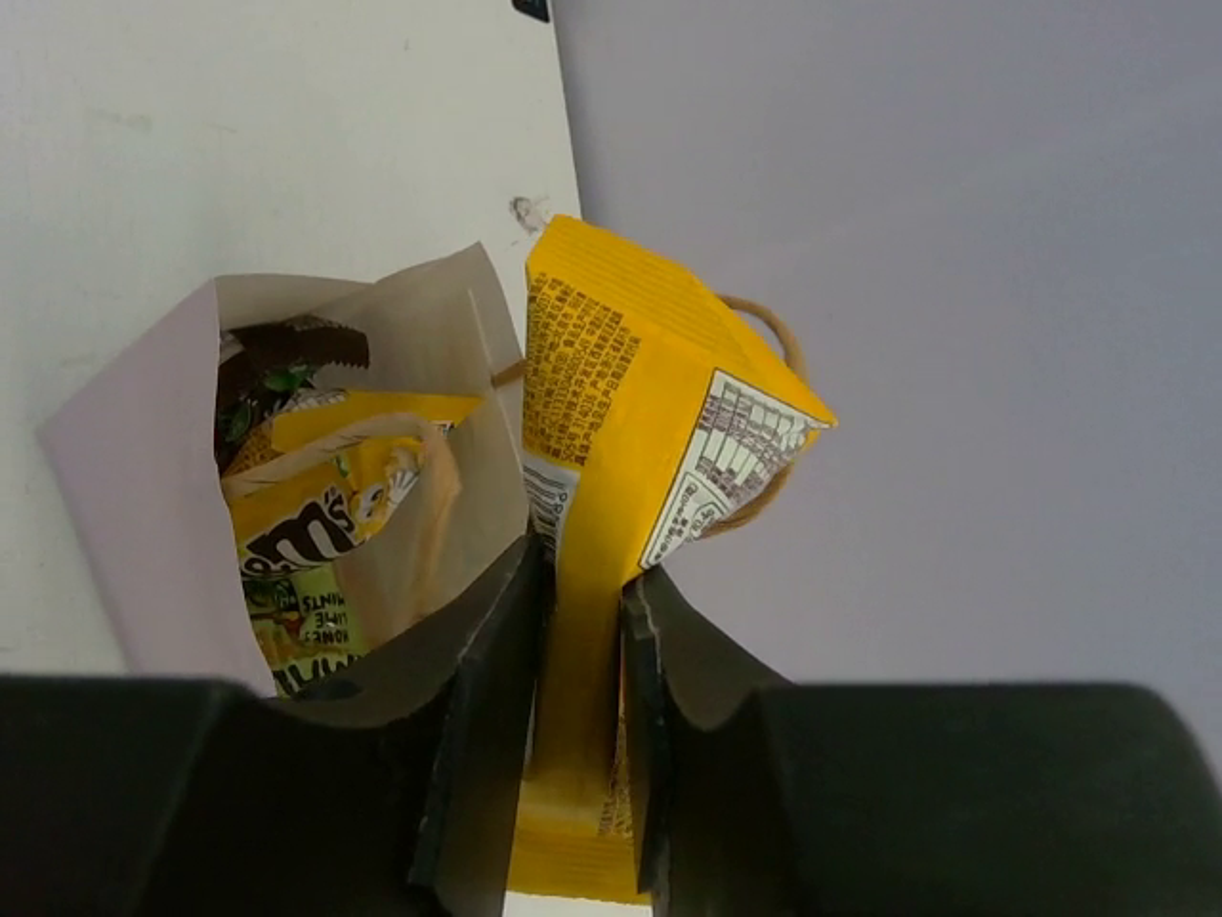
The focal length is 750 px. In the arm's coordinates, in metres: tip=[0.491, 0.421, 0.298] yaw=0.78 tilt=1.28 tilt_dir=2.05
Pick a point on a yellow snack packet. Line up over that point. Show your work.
Yellow snack packet: pixel (663, 411)
Spot straight below the gripper: (580, 553)
Offset right in the image: about -0.014 m (as if seen from straight overhead; perspective puts the point's pixel right of the landing spot)
Offset up in the image: about 0.018 m
Image right, in the arm's axes = (cos(yaw), sin(yaw)) = (cos(0.78), sin(0.78)) = (0.711, 0.703)
Image up, in the arm's axes = (-sin(yaw), cos(yaw)) = (-0.703, 0.711)
Move = offset right * image right + offset up * image up = -0.014 * (0.711, 0.703) + 0.018 * (-0.703, 0.711) = (-0.023, 0.003) m
Goal = tip + move = (0.491, 0.421) + (-0.023, 0.003) = (0.468, 0.424) m
Length of the move = sqrt((-0.023)^2 + 0.003^2) = 0.023 m
Lined up to begin with (within 0.02 m)? 0.023 >= 0.02, so no
